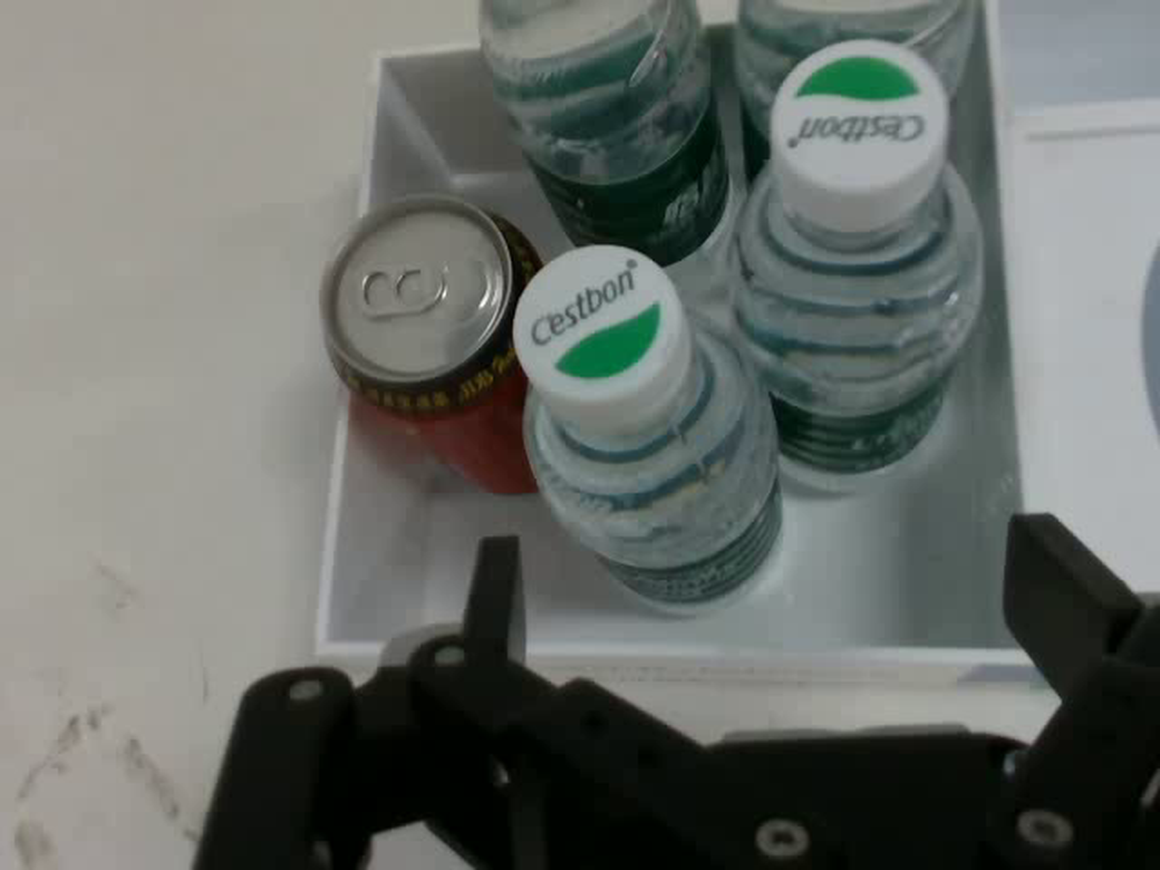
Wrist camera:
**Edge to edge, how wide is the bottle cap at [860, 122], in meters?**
Approx. 0.03 m.

